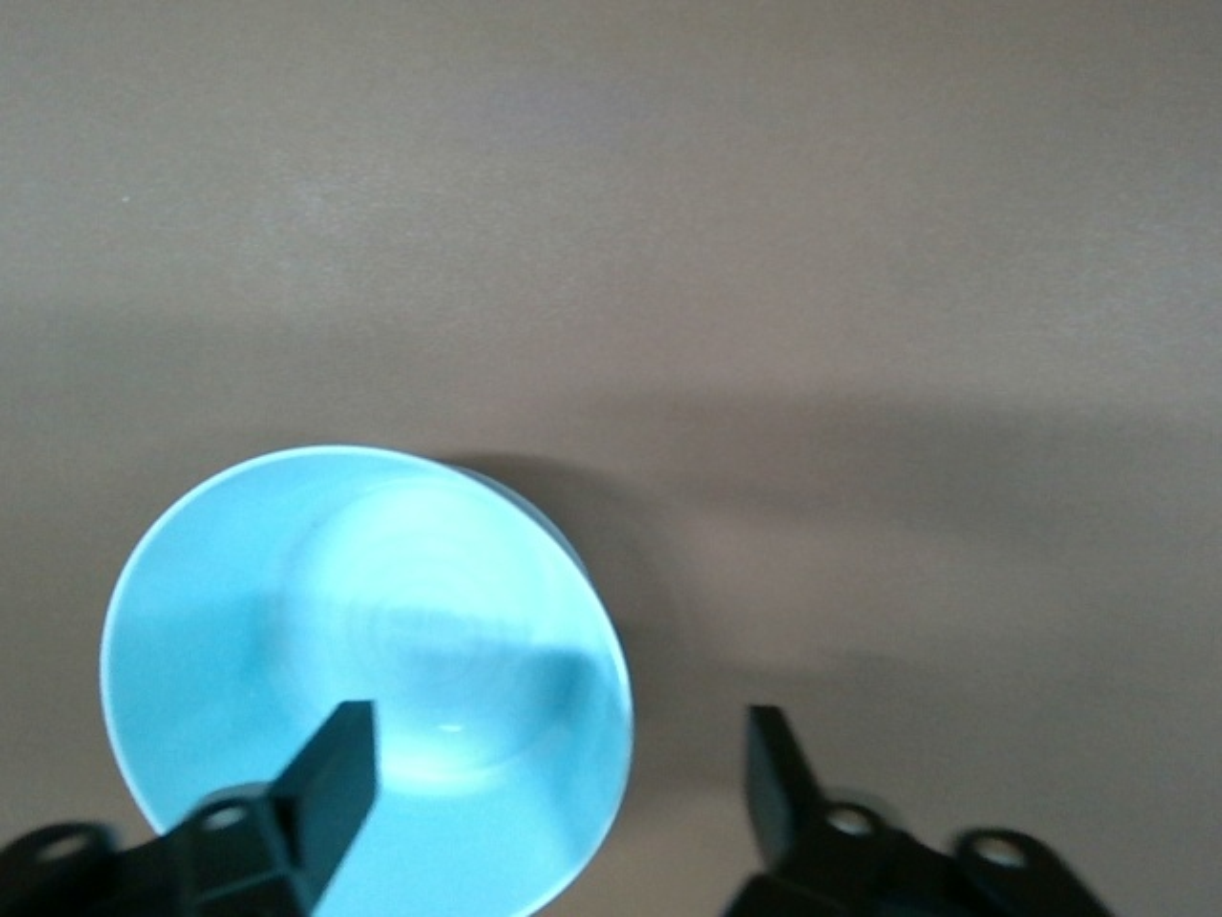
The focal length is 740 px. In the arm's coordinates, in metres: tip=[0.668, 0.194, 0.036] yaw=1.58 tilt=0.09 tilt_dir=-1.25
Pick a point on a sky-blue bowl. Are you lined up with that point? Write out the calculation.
Sky-blue bowl: pixel (363, 629)
Where the gripper would land: (581, 681)
Error right in the picture ≈ -0.059 m
Error up in the picture ≈ 0.011 m
Picture right, in the arm's axes = (cos(yaw), sin(yaw)) = (cos(1.58), sin(1.58)) = (-0.009, 1.000)
Picture up, in the arm's axes = (-sin(yaw), cos(yaw)) = (-1.000, -0.009)
Move = error right × picture right + error up × picture up = -0.059 × (-0.009, 1.000) + 0.011 × (-1.000, -0.009) = (-0.010, -0.059) m
Goal = tip + move = (0.668, 0.194) + (-0.010, -0.059) = (0.658, 0.135) m
Length of the move = √((-0.010)² + (-0.059)²) = 0.060 m
Lined up (within 0.02 m)? 0.060 ≥ 0.02, so no
